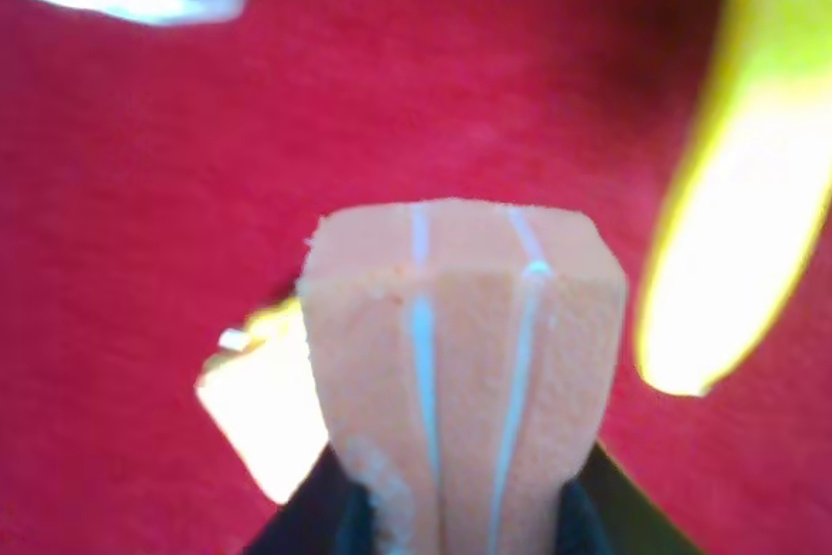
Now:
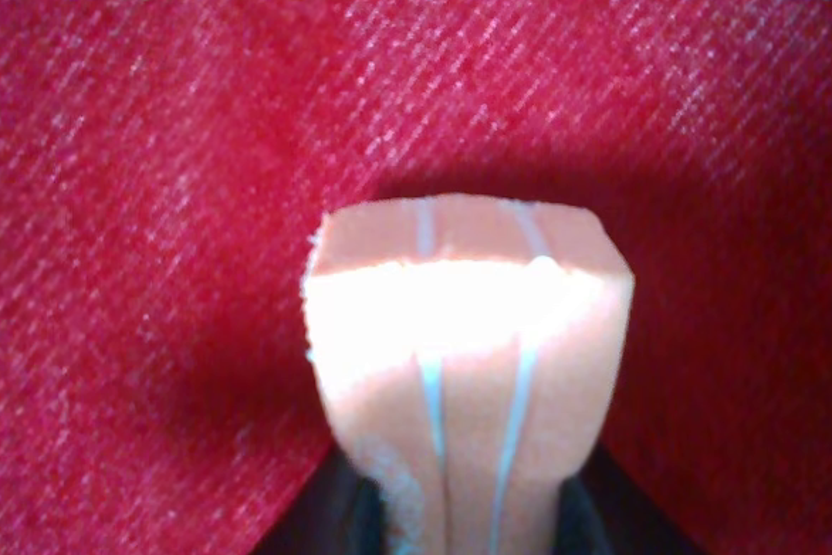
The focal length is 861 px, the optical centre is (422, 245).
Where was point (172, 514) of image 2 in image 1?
out of view
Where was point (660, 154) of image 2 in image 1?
[819, 550]
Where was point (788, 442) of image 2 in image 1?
out of view
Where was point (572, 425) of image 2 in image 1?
moved
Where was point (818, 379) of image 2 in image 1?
out of view
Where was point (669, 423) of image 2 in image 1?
out of view
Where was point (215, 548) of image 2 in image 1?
out of view
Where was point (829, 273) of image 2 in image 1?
out of view
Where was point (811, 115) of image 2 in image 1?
out of view
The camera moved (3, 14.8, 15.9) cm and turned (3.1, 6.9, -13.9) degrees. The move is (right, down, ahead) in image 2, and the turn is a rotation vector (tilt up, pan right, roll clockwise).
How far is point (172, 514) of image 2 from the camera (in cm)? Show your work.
Match in image 1: out of view, so can't triangulate
Depth by eye ≈ 13.7 cm
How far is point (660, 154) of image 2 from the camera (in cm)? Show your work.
Match in image 1: (819, 550)
Lens distortion: small
With the camera's turn undone = (819, 550) rotated by (-3.1, -6.9, 13.9) degrees = (621, 663)
Disparity in y = 663 - 154 = 509 px
Pixels from centre = 663 - 245 = 418 px
Depth = (focal length · move down - pixels from centre · move ahead) / disparity = (861 · 14.8 - 418 · 15.9) / 509 = (12742.8 - 6646.2) / 509 = 6096.6 / 509 = 12.0 cm
